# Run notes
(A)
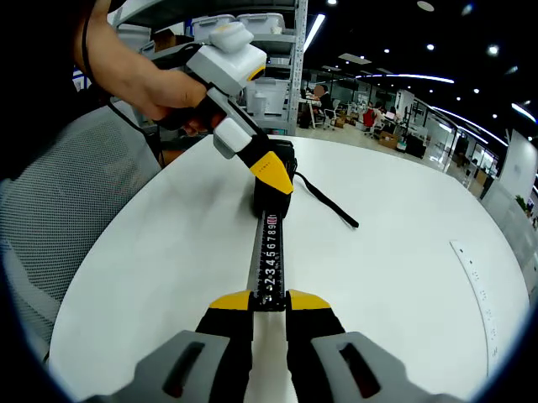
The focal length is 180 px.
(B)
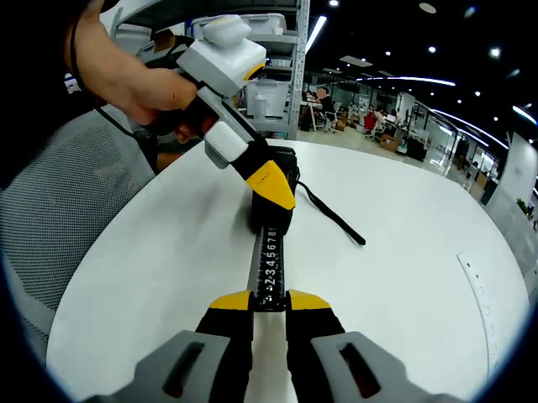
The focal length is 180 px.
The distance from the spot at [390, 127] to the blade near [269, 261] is 5.66 metres.
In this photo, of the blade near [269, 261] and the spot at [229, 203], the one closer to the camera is the blade near [269, 261].
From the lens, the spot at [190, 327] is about 0.11 metres away.
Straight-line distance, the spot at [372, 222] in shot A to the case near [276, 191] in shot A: 0.15 metres.
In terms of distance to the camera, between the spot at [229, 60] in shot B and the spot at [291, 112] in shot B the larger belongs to the spot at [291, 112] in shot B.
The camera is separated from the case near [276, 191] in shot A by 0.21 metres.
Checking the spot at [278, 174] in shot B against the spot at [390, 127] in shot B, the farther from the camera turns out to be the spot at [390, 127] in shot B.
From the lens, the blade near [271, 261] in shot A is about 0.14 metres away.
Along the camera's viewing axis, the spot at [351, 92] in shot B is 4.85 metres out.
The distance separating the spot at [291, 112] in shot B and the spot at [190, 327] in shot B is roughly 1.04 metres.
